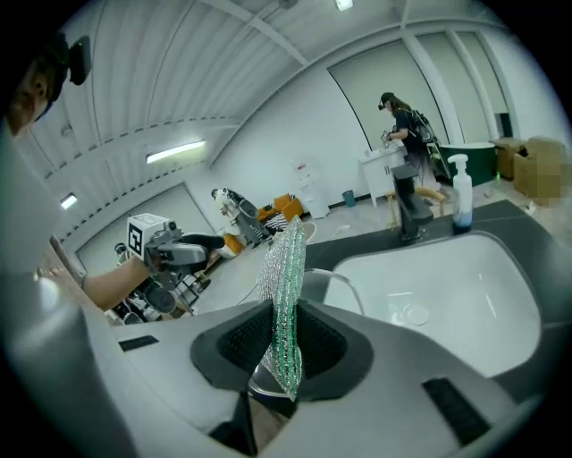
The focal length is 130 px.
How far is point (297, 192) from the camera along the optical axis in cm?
307.4

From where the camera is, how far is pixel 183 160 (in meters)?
2.790

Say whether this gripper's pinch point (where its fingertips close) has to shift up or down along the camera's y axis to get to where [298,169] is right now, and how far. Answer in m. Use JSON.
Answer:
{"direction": "up", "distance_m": 1.296}

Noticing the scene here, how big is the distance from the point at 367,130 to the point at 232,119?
2.715 m

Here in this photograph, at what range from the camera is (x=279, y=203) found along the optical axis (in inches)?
130.54

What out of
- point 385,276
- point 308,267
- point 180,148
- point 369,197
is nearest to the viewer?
point 385,276

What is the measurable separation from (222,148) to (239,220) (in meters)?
2.267

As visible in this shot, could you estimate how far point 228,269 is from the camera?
283.0cm

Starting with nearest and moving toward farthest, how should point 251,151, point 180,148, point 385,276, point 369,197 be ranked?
point 385,276 → point 180,148 → point 369,197 → point 251,151

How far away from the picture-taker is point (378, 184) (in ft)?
5.929

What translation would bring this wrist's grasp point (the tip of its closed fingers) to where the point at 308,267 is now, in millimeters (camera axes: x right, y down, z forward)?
(79, 56, 320)

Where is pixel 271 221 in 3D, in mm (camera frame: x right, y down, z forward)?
(-348, -274, 3038)

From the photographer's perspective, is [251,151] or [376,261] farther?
[251,151]

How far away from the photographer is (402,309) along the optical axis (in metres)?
0.184

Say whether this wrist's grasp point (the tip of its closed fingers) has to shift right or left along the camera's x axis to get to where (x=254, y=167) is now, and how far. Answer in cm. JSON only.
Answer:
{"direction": "left", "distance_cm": 81.1}

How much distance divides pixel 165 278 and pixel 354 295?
39.4 centimetres

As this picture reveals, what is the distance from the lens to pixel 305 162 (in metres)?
2.459

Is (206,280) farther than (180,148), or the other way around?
(206,280)

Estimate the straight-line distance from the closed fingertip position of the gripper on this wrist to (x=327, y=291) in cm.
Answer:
24.0

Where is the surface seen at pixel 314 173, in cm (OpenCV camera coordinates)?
(56.8, -122.5, 261.3)

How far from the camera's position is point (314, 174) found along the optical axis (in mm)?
2603

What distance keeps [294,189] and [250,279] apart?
2.162 meters

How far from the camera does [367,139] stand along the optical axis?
1882 mm

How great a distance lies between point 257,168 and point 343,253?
10.964 feet

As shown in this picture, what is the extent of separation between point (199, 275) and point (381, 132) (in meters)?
4.742

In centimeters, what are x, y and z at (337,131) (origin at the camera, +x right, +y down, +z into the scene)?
(91.1, -182.3, 200.1)

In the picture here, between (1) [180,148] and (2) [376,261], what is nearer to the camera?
(2) [376,261]
